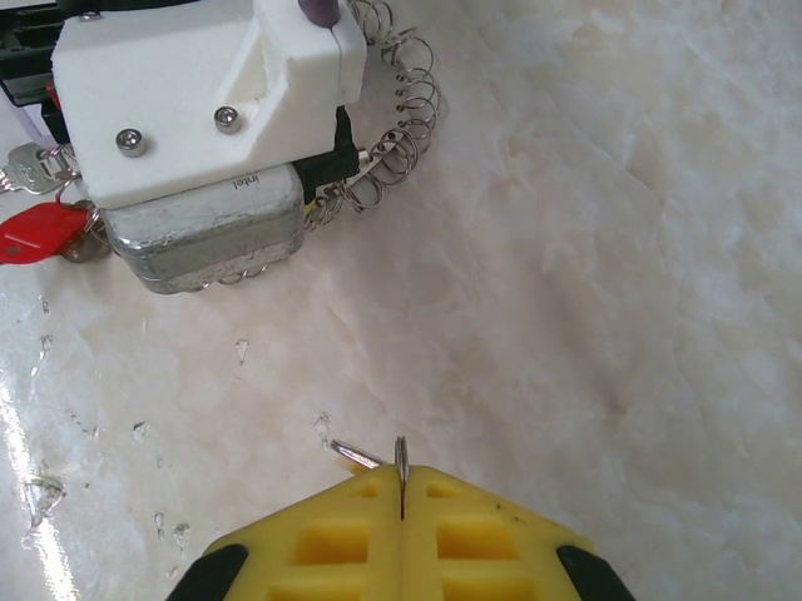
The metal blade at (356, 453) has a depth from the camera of 23 cm.
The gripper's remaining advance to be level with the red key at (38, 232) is 12 cm.
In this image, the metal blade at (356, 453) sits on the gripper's left.
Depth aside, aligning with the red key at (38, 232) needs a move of 15 cm to the left and 1 cm up.
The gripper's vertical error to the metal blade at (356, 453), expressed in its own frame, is 9 cm down.
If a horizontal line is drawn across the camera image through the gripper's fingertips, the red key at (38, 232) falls above it.
